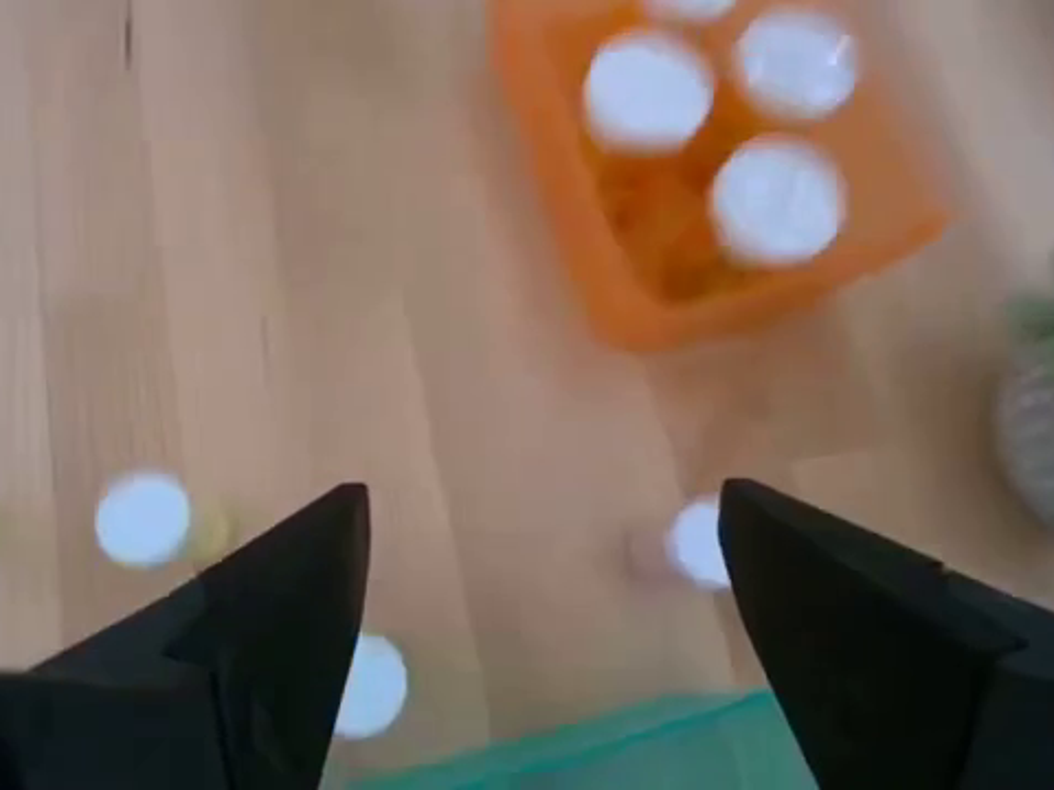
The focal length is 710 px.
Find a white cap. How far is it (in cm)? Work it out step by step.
Location: (648, 91)
Edges: (587, 82), (711, 100)
Span in pixels = √((711 − 587)² + (100 − 82)²) = 125 px
True span ≈ 4.7 cm
Distance = focal length × true span ÷ span in pixels = 710 × 4.7 ÷ 125 = 26.7 cm
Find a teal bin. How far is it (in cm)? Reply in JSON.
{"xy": [688, 742], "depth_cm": 26.1}
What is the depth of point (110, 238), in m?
0.294
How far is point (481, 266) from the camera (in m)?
0.308
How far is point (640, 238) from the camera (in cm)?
31.5
